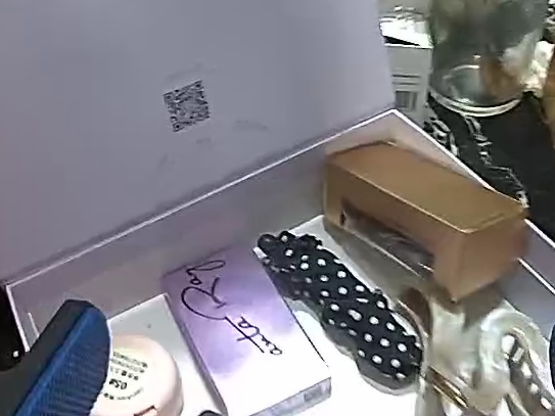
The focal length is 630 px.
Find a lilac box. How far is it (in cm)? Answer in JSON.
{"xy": [261, 362], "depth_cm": 26.9}
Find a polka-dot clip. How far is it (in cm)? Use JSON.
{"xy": [306, 269], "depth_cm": 29.7}
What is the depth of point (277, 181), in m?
0.315
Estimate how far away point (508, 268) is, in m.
0.282
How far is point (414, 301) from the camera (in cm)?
29.6
